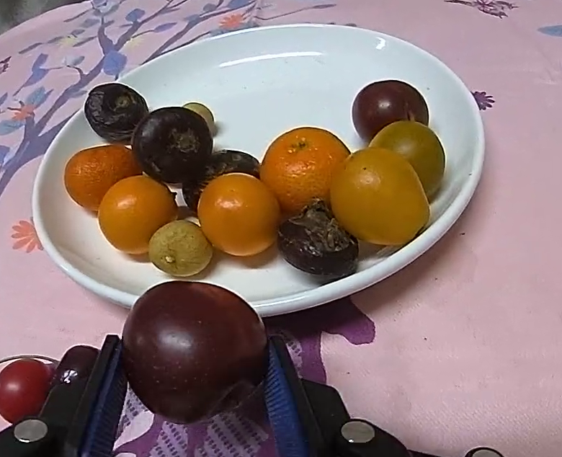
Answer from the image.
* **camera depth of point <109, 119>:** 274 millimetres
* **larger camera distance point <308, 449> or point <27, 85>:** point <27, 85>
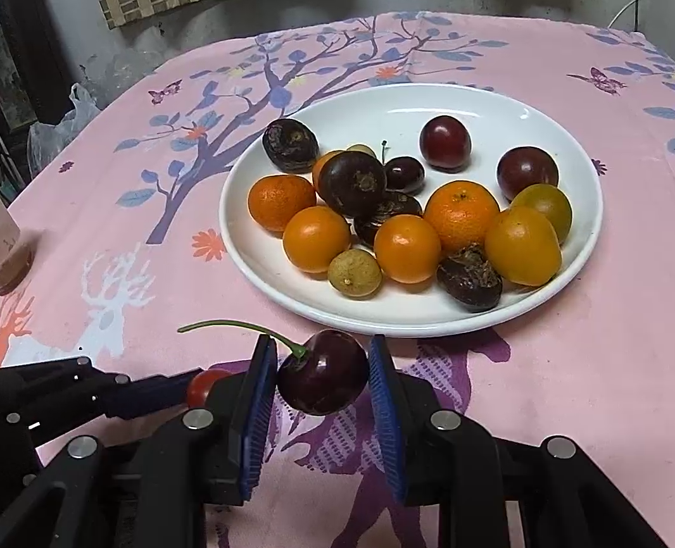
* **camera depth of point <162, 51>:** 1104 millimetres
* **larger camera distance point <412, 340> or point <37, 243>:** point <37, 243>
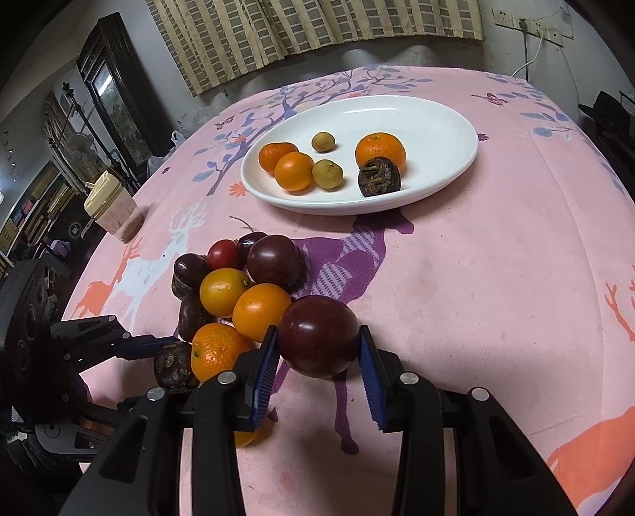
* **camera depth of point <141, 240>:** 307 millimetres
* **larger camera distance point <369, 239> or point <197, 202>:** point <197, 202>
